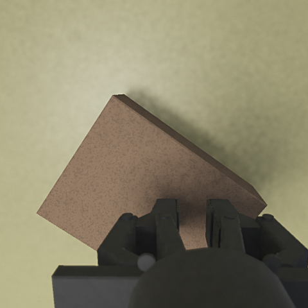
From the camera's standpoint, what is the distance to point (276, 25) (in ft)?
0.486

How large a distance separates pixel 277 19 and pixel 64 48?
122mm

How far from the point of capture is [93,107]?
0.168m

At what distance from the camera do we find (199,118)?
0.537 feet

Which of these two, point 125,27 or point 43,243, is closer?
point 125,27

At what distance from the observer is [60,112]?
17.0cm

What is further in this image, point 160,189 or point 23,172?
point 23,172

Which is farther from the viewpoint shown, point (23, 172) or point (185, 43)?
point (23, 172)

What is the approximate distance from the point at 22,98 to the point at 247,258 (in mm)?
158

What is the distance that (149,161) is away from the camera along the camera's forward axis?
0.140 m

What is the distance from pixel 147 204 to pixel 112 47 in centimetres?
9.2

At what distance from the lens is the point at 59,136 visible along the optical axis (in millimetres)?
174

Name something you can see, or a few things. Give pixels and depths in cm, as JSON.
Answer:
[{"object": "box", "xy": [139, 175], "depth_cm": 14.2}]

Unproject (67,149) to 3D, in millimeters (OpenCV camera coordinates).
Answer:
(-55, -3, 175)

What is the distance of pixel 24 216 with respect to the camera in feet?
0.620

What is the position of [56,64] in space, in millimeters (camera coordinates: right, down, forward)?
(-57, -53, 164)

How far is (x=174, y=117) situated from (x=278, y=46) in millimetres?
72

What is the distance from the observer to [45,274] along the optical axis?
0.651 ft
